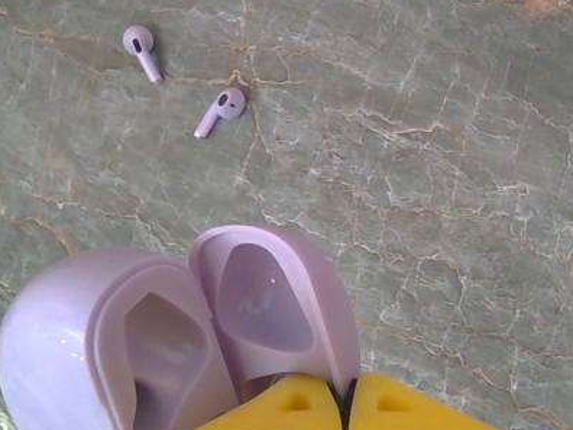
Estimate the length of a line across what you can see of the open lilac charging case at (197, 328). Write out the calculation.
Actual size ~ 5.1 cm
Edges: (13, 419), (330, 263)
Size in the image = sqrt((330 - 13)**2 + (419 - 263)**2) = 353 px
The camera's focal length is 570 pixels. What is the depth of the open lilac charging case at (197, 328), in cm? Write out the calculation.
Distance = focal length * actual size / size in the image = 570 * 5.1 / 353 = 8.2 cm
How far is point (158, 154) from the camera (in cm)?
29.7
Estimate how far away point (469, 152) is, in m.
0.254
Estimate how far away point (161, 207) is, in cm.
29.3
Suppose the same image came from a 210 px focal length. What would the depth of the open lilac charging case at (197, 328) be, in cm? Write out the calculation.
Distance = focal length * actual size / size in the image = 210 * 5.1 / 353 = 3.0 cm
